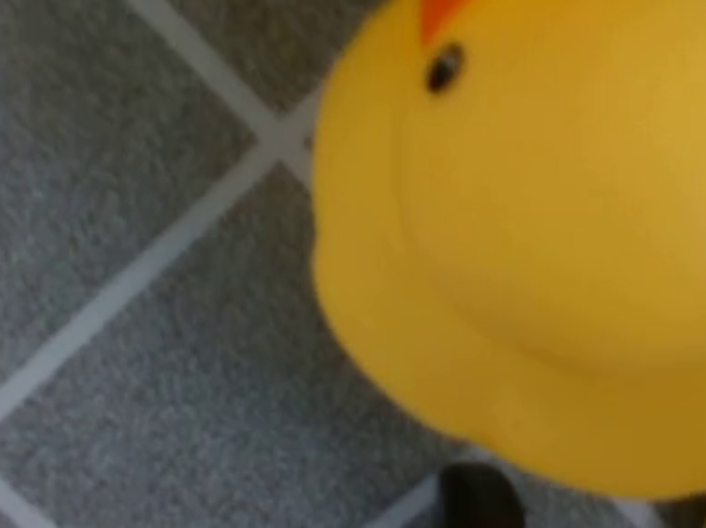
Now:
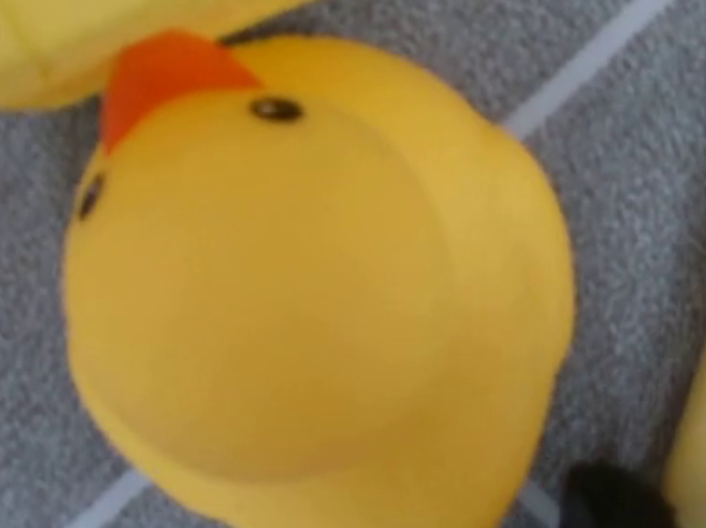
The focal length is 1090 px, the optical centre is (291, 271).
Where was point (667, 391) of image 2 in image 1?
hidden
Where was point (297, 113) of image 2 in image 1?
moved
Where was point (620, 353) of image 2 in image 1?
hidden
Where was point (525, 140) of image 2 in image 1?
out of view
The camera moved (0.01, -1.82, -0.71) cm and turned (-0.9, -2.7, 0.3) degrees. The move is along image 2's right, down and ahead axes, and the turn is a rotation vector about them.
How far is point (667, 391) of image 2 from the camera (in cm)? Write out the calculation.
Match in image 1: hidden, so can't triangulate
Depth ≈ 11.7 cm
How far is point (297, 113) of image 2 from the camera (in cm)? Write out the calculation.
Match in image 1: it moved, so can't triangulate
Depth ≈ 8.0 cm
